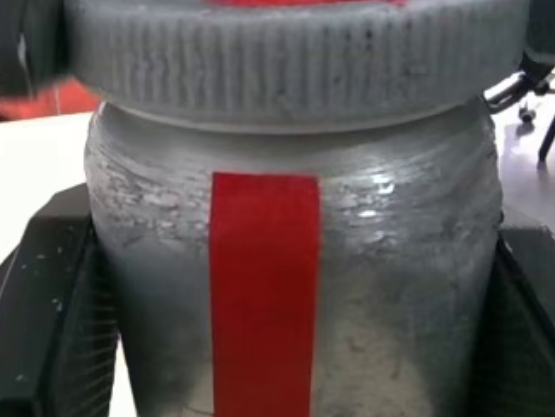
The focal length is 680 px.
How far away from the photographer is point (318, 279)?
0.206 feet

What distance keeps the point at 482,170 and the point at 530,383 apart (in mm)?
21

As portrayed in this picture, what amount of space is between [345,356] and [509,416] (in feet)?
0.066

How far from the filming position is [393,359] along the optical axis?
69 millimetres

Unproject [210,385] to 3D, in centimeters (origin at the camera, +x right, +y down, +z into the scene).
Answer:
(-0.7, 1.8, 7.1)

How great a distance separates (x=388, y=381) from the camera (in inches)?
2.77

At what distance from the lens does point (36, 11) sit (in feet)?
0.203

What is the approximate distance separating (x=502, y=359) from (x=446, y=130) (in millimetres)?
26

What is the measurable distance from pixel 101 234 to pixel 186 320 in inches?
0.57

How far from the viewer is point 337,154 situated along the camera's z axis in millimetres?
61

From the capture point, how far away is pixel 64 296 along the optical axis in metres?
0.067

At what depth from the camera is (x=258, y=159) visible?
61 mm

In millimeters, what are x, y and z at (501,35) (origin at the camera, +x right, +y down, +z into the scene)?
(20, -16, 62)

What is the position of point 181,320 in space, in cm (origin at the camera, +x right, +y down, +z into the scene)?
(-1.0, 1.1, 6.9)

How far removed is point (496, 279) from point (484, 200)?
0.011 meters

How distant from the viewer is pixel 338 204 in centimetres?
6.1

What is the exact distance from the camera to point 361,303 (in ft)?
0.213
